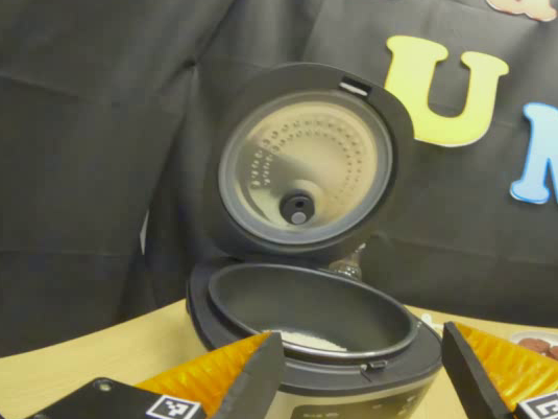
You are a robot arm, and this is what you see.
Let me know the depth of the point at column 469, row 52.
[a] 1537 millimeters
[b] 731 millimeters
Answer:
b
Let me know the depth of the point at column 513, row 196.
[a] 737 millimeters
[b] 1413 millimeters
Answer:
a
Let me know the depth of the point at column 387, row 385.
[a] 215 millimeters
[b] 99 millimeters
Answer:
a
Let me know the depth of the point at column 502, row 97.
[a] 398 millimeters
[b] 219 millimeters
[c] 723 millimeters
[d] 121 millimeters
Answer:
c
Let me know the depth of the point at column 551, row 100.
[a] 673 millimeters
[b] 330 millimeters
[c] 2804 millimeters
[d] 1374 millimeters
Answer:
a
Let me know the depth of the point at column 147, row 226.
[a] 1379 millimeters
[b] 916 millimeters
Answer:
b
